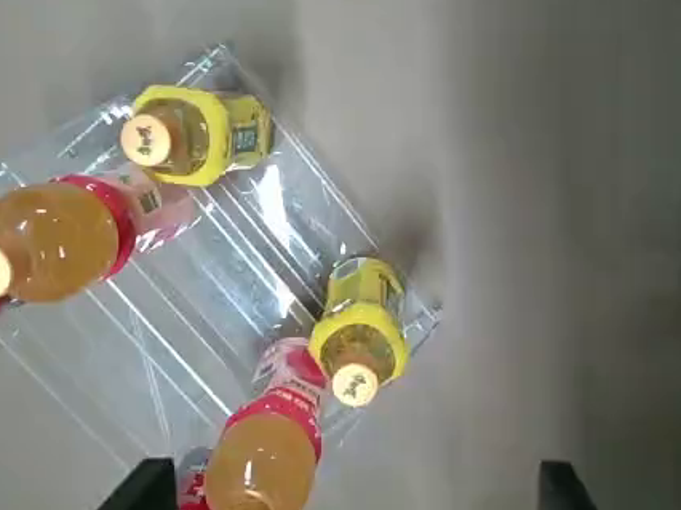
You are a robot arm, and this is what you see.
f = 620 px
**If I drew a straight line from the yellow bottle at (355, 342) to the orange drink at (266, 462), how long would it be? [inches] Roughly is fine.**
4 inches

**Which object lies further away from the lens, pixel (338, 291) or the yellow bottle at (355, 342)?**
pixel (338, 291)

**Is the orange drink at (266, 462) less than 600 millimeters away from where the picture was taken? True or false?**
true

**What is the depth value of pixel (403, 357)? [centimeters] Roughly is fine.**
43 centimeters

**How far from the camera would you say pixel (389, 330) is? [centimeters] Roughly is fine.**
42 centimeters

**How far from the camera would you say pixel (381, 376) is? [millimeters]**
387 millimeters

